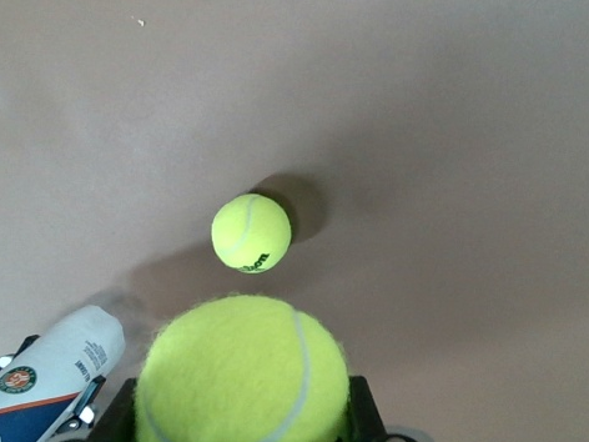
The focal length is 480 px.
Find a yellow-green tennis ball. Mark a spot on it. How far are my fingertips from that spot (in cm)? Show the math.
Where the fingertips would meet: pixel (245, 396), depth ≈ 16.4 cm
Yellow-green tennis ball: pixel (242, 390), depth ≈ 12.1 cm
Forward = object depth - fingertip depth = 12.1 - 16.4 = -4.3 cm
Right of the fingertips ≈ 0.2 cm
Down from the fingertips ≈ -1.7 cm
Distance = sqrt(forward^2 + right^2 + down^2) = sqrt((-4.3)^2 + 0.2^2 + (-1.7)^2) = 4.6 cm
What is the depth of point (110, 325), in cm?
50.1
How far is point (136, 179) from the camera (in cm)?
47.7
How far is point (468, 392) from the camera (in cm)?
45.8
